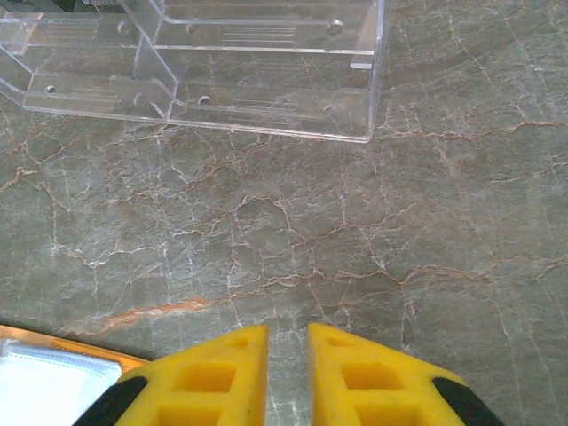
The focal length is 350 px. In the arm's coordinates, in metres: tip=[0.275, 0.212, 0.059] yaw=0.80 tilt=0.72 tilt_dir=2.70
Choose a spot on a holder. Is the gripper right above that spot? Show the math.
Holder: at (71, 348)
Going straight down, the gripper lands at: (319, 324)
Offset right in the picture ≈ -0.113 m
Offset up in the picture ≈ -0.012 m
Picture right, in the arm's axes = (cos(yaw), sin(yaw)) = (cos(0.80), sin(0.80)) = (0.697, 0.717)
Picture up, in the arm's axes = (-sin(yaw), cos(yaw)) = (-0.717, 0.697)
Move = offset right · picture right + offset up · picture up = -0.113 · (0.697, 0.717) + (-0.012) · (-0.717, 0.697) = (-0.070, -0.089) m
New position = tip + move = (0.275, 0.212) + (-0.070, -0.089) = (0.205, 0.123) m
Length of the move = √((-0.070)² + (-0.089)²) = 0.113 m
Lined up (within 0.02 m)? 0.113 ≥ 0.02, so no
